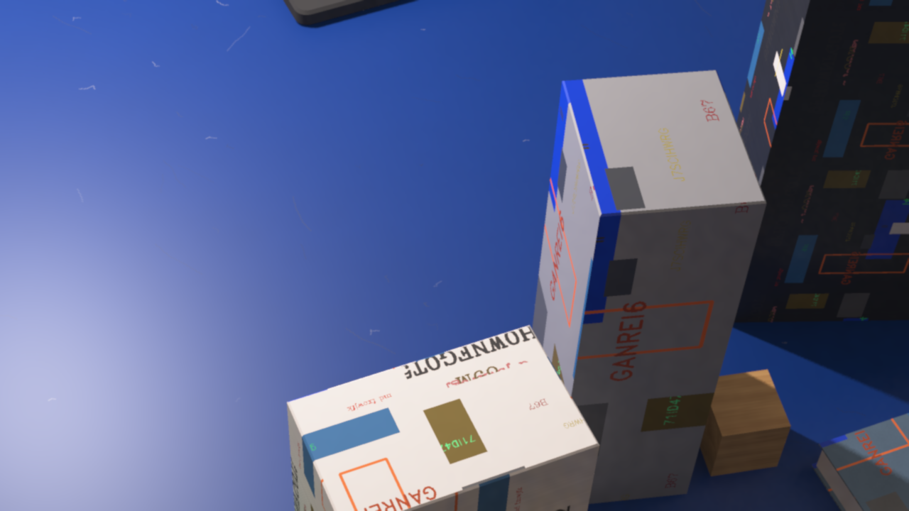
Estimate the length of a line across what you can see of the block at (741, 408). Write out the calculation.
Real size ≈ 4.8 cm
Opposite edges: (736, 374), (750, 469)
Size in the image = √((750 - 736)² + (469 - 374)²) = 96 px
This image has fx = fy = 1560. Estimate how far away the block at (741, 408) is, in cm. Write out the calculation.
Distance from the camera = focal length × real size / size in the image = 1560 × 4.8 / 96 = 78.0 cm
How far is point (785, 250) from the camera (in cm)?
79.9
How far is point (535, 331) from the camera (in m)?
0.770
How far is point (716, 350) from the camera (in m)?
0.682
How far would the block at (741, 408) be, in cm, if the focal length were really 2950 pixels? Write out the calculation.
Distance from the camera = focal length × real size / size in the image = 2950 × 4.8 / 96 = 147.5 cm
